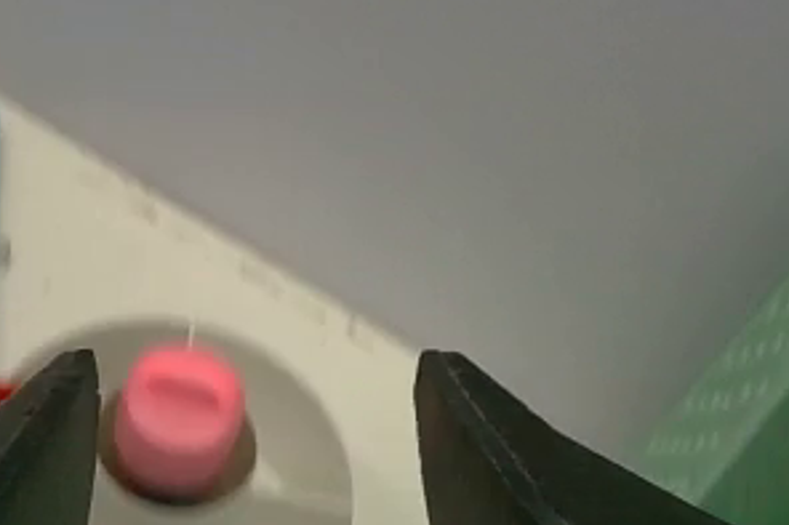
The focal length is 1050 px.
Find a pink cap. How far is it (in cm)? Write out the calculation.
Location: (182, 401)
Endpoints: (160, 495), (197, 348)
Size in the image = √((197 - 160)² + (495 - 348)²) = 152 px
Real size ≈ 5.1 cm
Distance = focal length × real size / size in the image = 1050 × 5.1 / 152 = 35.2 cm
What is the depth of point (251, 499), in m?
0.38
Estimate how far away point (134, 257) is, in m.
0.59
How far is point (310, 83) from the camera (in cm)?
52.5
